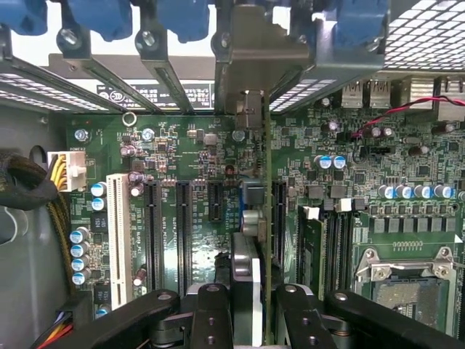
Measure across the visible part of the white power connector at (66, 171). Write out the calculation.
Actual span ~ 2.3 cm
Opposite edges: (66, 151), (66, 191)
Span in pixels = 191 - 151 = 40 px
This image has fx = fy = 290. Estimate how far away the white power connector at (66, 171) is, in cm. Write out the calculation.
Distance = focal length * actual span / span in pixels = 290 * 2.3 / 40 = 16.7 cm
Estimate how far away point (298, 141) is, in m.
0.190
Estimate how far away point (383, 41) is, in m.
0.079
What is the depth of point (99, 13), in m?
0.064
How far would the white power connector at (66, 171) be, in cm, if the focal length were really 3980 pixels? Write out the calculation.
Distance = focal length * actual span / span in pixels = 3980 * 2.3 / 40 = 228.8 cm
